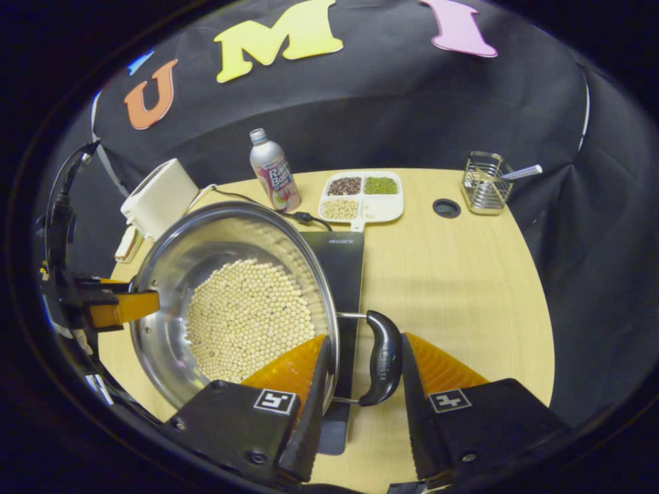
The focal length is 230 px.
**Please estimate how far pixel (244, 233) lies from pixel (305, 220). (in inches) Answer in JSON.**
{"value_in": 7.4}

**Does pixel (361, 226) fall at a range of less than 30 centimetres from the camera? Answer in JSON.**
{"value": false}

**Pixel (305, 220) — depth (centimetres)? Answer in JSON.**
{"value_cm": 40.3}

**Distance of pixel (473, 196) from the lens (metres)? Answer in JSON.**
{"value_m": 0.319}

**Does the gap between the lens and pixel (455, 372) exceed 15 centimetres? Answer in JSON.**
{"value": false}

